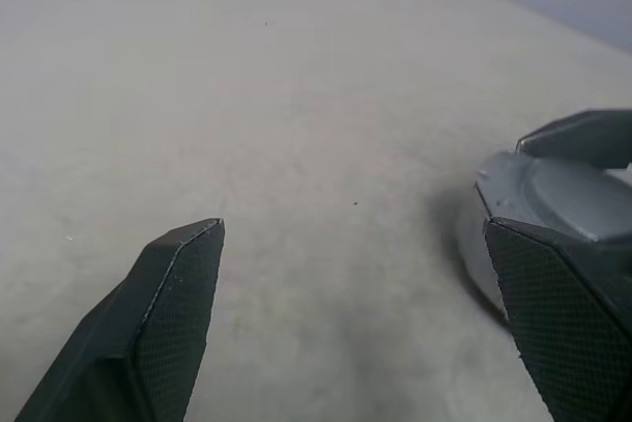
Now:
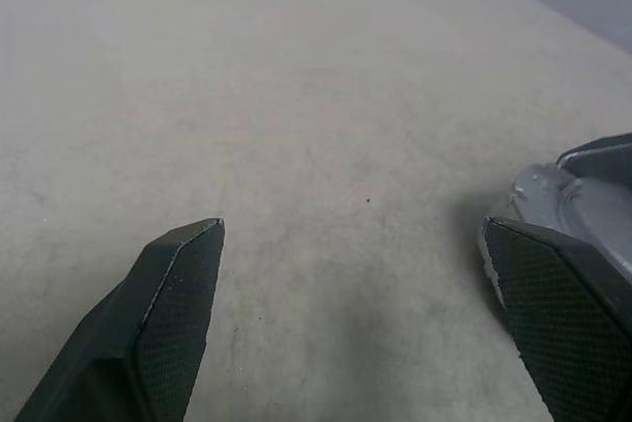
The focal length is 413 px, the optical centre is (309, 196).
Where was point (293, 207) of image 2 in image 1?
[287, 213]
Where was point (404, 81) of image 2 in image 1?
[386, 90]
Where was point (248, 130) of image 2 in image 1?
[241, 146]
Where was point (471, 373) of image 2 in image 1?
[456, 350]
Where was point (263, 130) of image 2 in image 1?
[256, 145]
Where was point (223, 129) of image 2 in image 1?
[218, 147]
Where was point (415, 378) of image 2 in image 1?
[404, 357]
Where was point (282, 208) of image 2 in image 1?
[276, 215]
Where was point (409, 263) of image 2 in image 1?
[396, 257]
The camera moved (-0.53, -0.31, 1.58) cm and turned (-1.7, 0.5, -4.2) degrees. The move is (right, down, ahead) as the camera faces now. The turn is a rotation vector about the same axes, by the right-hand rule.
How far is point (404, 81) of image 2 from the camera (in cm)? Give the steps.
Same point in image 1: (386, 90)
Lens distortion: small
Without the rotation = (386, 90) rotated by (1.7, -0.5, 4.2) degrees = (391, 83)
Parallax in x = 391 − 404 = -13 px
Pixels from centre = 391 − 309 = 82 px
Depth = (focal length × move right − pixels from centre × move ahead) / parallax = (413 × (-0.53) − 82 × 1.58) / (-13) = (-218.89 − 129.56) / (-13) = -348.45 / (-13) = 26.8 cm
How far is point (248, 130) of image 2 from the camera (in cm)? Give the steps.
Same point in image 1: (241, 146)
Lens distortion: small
Without the rotation = (241, 146) rotated by (1.7, -0.5, 4.2) degrees = (241, 128)
Parallax in x = 241 − 248 = -7 px, too small to triangulate
Depth by eye ≈ 18.7 cm
